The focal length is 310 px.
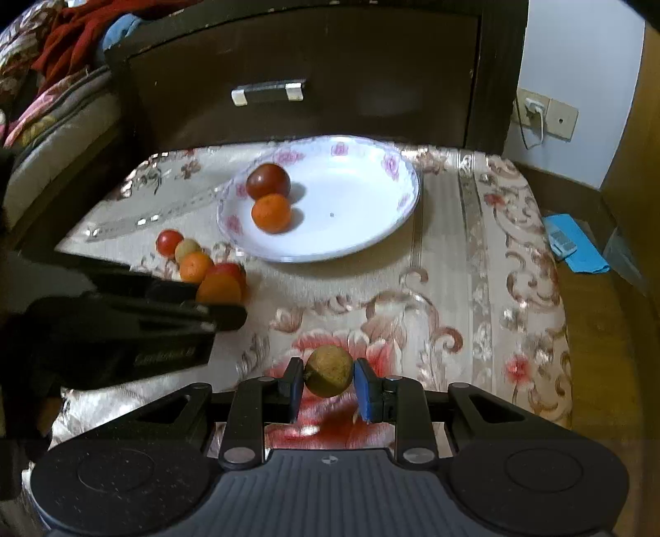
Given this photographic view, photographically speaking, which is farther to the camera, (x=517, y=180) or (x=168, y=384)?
(x=517, y=180)

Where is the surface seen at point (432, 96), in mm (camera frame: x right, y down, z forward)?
(105, -203, 258)

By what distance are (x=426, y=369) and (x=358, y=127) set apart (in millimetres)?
272

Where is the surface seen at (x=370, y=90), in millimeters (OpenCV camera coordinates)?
(41, -213, 272)

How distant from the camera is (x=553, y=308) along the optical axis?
18.7 centimetres

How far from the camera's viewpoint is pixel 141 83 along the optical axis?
0.298 meters

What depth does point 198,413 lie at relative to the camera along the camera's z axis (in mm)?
70

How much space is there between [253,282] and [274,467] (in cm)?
20.1

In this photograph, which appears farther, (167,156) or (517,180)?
(167,156)

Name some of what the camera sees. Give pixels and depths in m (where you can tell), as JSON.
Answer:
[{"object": "white flowered plate", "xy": [363, 231]}, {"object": "brownish longan", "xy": [328, 371], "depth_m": 0.130}]

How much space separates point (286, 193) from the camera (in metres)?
0.270

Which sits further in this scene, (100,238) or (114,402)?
(100,238)

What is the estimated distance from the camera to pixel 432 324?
0.650 ft

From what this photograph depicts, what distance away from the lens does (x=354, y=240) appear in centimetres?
24.0

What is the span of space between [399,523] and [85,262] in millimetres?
188

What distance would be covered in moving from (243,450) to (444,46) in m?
0.335

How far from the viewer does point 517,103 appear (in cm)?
49.4

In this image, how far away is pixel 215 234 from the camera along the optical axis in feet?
0.930
